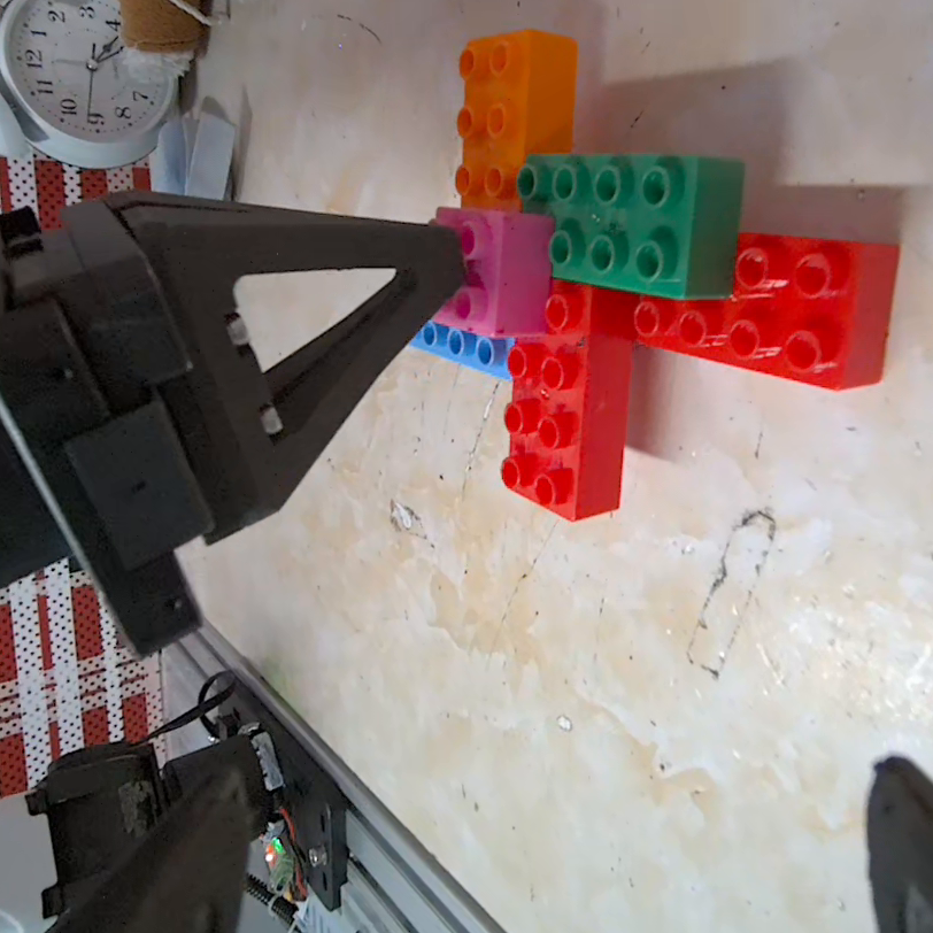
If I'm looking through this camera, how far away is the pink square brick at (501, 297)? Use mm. About 211 millimeters
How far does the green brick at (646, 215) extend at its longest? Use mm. About 50 millimeters
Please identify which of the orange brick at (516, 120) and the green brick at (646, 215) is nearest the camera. The green brick
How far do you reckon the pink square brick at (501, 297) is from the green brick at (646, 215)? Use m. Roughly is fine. About 0.05 meters
